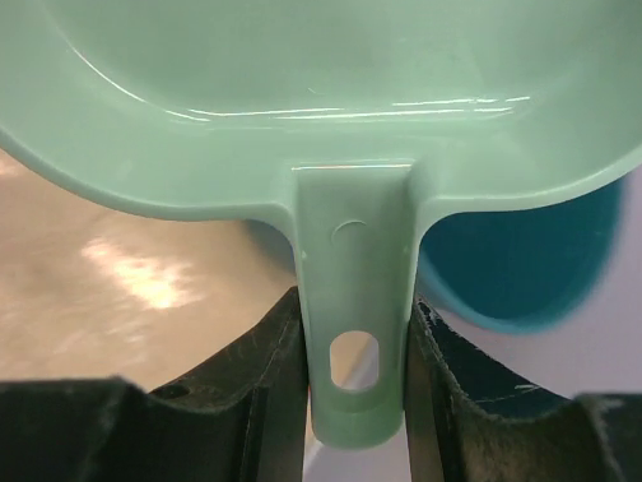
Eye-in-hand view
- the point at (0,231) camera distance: 0.403 m
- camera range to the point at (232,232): 0.500 m
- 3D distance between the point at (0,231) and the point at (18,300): 0.055 m
